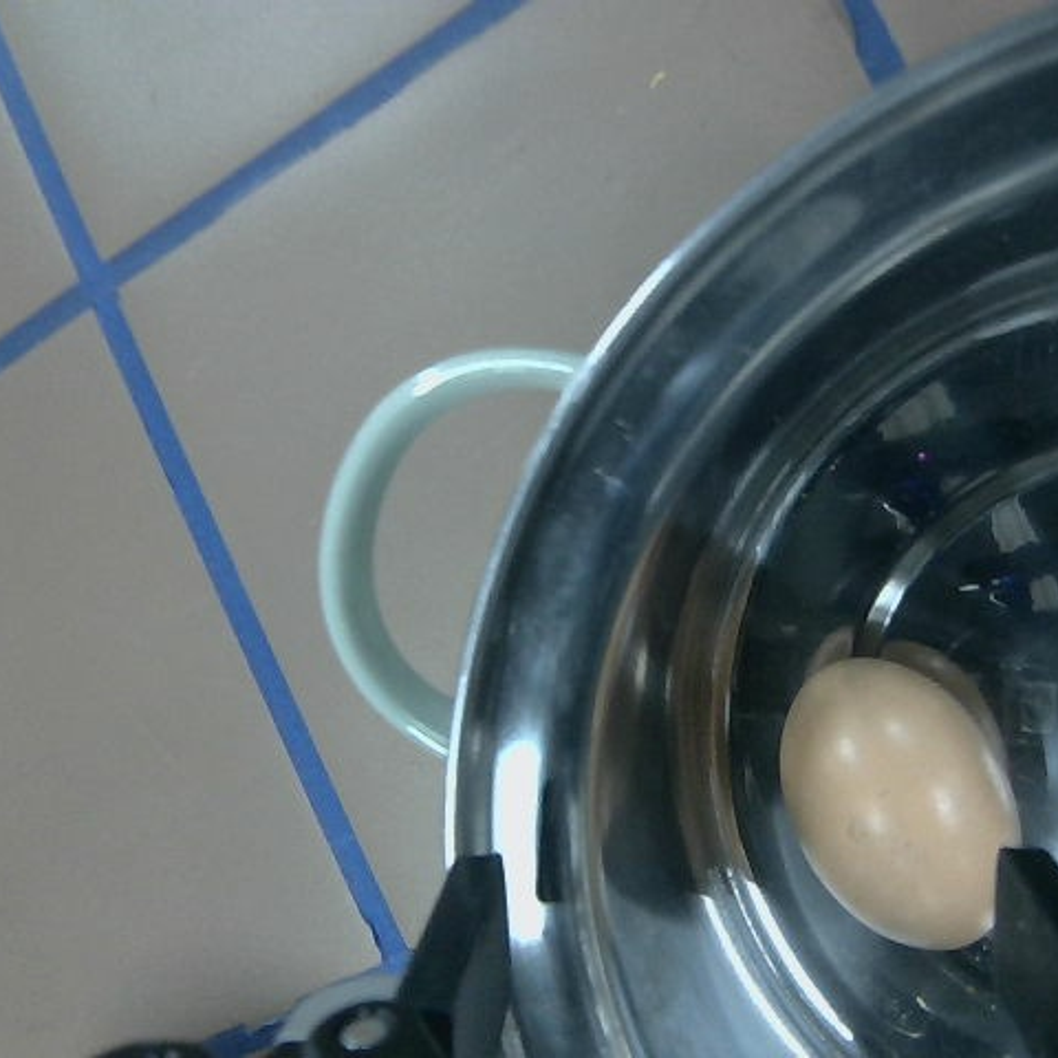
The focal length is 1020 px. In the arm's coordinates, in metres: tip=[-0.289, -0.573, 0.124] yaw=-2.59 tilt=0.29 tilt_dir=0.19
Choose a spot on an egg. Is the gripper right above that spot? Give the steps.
Egg: pixel (898, 803)
Spot straight below the gripper: (796, 805)
Error right in the picture ≈ 0.021 m
Error up in the picture ≈ 0.001 m
Picture right, in the arm's axes = (cos(yaw), sin(yaw)) = (cos(-2.59), sin(-2.59)) = (-0.852, -0.524)
Picture up, in the arm's axes = (-sin(yaw), cos(yaw)) = (0.524, -0.852)
Move = error right * picture right + error up * picture up = 0.021 * (-0.852, -0.524) + 0.001 * (0.524, -0.852) = (-0.017, -0.012) m
New position = tip + move = (-0.289, -0.573) + (-0.017, -0.012) = (-0.306, -0.585) m
Distance to move = sqrt((-0.017)^2 + (-0.012)^2) = 0.021 m
Lined up (within 0.02 m)? 0.021 >= 0.02, so no
